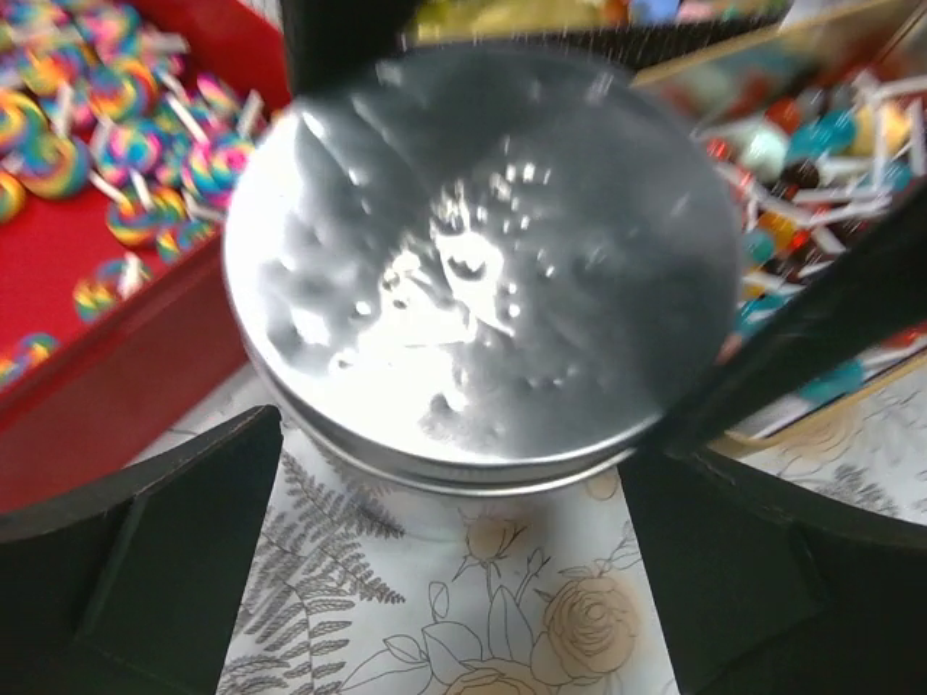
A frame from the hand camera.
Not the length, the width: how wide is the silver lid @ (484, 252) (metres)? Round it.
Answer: Best guess: 0.08 m.
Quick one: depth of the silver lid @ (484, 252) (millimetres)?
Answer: Roughly 88 mm from the viewpoint.
